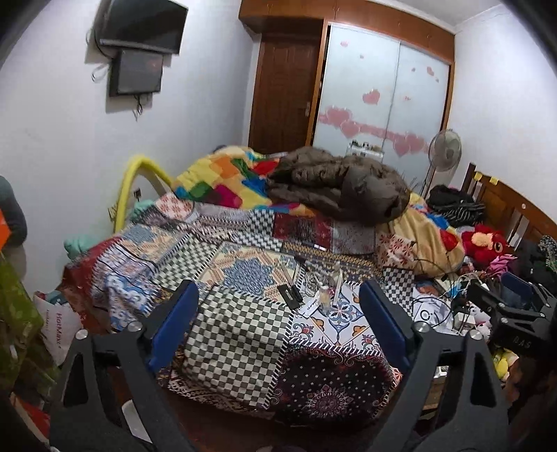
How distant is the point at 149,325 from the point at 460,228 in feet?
5.036

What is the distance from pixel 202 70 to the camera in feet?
4.882

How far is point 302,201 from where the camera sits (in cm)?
75.0

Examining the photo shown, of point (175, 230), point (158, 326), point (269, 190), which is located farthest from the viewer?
point (269, 190)

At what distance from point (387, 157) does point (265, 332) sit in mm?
2308

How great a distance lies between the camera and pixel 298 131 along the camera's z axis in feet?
8.969

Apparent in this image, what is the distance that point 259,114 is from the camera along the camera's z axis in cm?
273.2

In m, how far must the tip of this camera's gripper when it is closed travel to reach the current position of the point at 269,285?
0.383

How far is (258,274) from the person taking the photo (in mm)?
522

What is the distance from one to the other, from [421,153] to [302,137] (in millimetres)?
1587

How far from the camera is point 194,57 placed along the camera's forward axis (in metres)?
1.307

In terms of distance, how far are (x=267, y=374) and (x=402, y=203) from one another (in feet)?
2.407

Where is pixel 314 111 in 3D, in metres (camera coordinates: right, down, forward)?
(0.381, -1.185, 2.017)

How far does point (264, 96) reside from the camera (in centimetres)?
258.2

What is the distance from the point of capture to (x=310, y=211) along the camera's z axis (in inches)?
28.87

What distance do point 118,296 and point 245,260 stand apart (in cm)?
34.2

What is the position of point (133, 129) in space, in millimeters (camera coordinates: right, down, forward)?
(-938, -611, 1046)

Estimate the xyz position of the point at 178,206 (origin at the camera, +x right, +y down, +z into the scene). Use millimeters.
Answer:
(-423, -75, 835)

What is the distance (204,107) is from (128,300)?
6.424ft

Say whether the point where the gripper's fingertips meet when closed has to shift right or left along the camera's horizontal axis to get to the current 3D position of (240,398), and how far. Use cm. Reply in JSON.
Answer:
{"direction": "left", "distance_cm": 7.9}

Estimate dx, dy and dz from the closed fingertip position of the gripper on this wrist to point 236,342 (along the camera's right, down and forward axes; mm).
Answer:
(-85, 206, 249)

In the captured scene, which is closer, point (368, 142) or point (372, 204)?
point (372, 204)

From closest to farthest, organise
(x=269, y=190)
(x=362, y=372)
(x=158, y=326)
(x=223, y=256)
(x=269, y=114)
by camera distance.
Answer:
1. (x=158, y=326)
2. (x=362, y=372)
3. (x=223, y=256)
4. (x=269, y=190)
5. (x=269, y=114)

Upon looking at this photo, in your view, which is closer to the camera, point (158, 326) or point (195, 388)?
point (158, 326)

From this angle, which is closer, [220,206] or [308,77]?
[220,206]

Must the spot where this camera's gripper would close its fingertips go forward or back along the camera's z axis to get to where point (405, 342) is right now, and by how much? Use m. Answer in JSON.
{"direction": "back", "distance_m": 0.064}

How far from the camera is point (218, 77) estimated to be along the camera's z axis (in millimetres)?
1786
